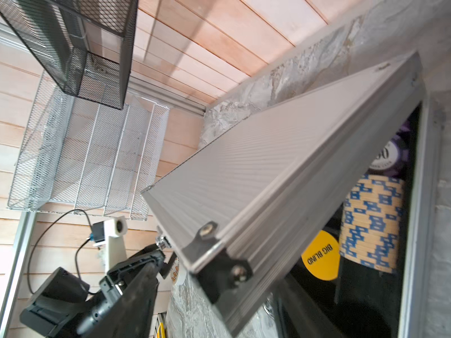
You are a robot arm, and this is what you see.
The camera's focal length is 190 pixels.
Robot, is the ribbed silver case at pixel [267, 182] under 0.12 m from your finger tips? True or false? True
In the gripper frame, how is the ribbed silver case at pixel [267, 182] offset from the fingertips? 0.023 m to the right; 0.045 m up; 0.010 m forward
